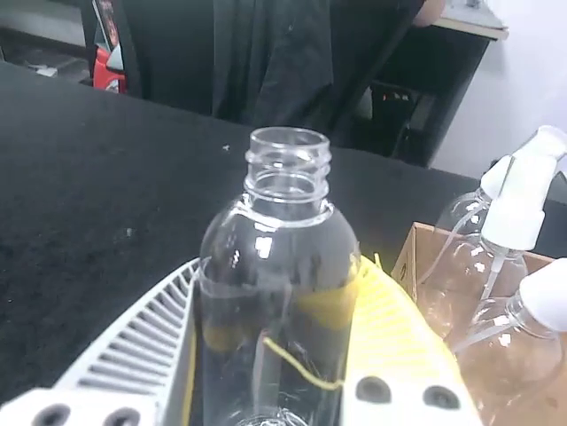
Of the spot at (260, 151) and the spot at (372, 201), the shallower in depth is the spot at (260, 151).
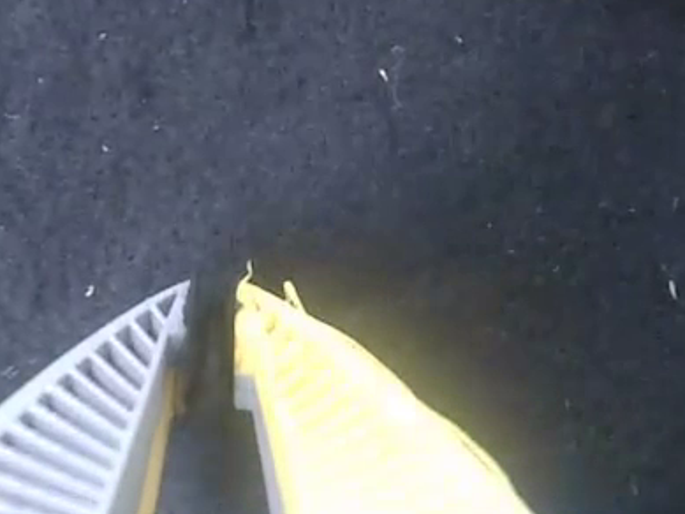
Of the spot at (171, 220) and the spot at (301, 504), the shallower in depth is the spot at (301, 504).
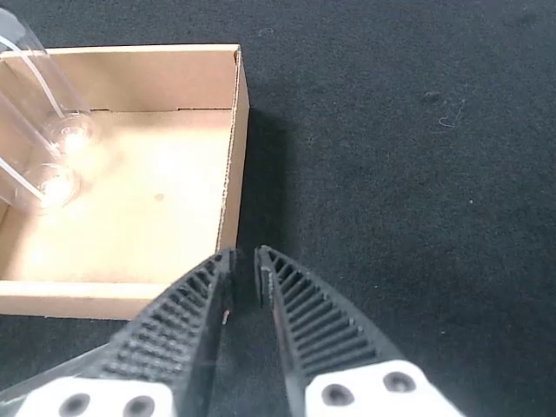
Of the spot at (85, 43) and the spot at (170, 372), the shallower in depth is the spot at (170, 372).
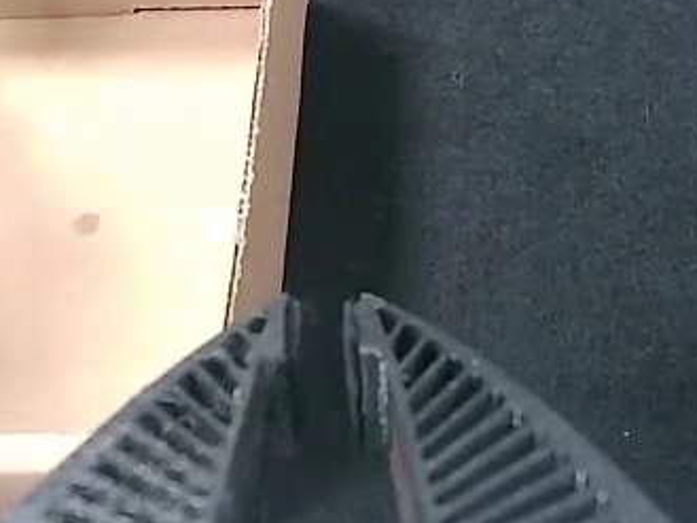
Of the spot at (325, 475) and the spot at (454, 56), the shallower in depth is the spot at (325, 475).
